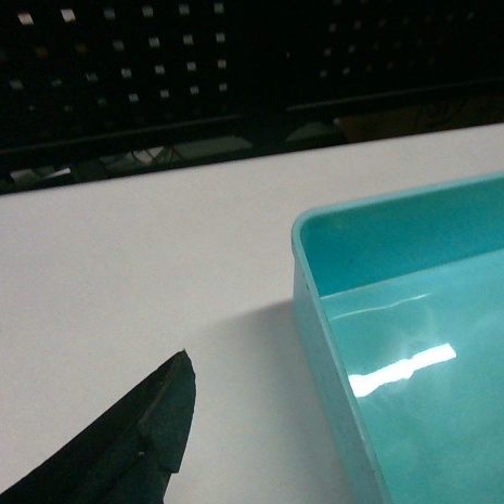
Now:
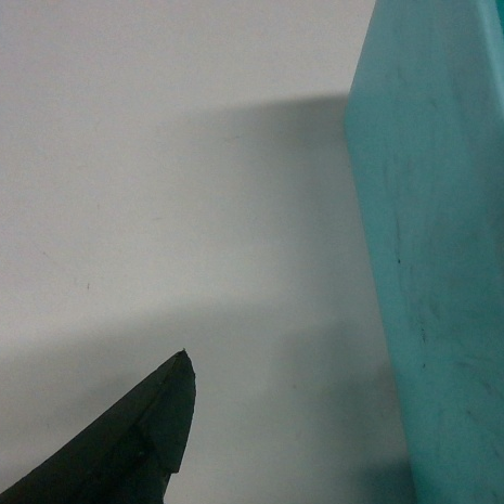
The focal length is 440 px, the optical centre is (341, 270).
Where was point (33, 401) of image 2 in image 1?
out of view
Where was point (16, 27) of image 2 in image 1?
[127, 296]
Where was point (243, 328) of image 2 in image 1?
[261, 447]
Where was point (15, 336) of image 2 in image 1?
hidden
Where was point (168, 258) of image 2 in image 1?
[216, 412]
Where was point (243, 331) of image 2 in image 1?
[261, 448]
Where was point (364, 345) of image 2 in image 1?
[331, 447]
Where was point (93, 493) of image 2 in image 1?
on the gripper
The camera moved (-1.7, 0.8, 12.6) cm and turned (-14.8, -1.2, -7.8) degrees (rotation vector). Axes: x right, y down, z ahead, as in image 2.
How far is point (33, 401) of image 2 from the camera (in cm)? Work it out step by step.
Match in image 1: out of view, so can't triangulate
Depth by eye: about 12.7 cm
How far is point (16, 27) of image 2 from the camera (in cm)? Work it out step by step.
Match in image 1: (127, 296)
Lens distortion: small
Corrected for the turn = (127, 296) rotated by (14.8, 1.2, 7.8) degrees = (139, 152)
Disparity in y = 152 - 27 = 125 px
Pixels from centre = 152 - 270 = -118 px
Depth = (focal length * move down - pixels from centre * move ahead) / disparity = (440 * 0.8 - (-118) * 12.6) / 125 = (352 - (-1486.8)) / 125 = 1838.8 / 125 = 14.7 cm
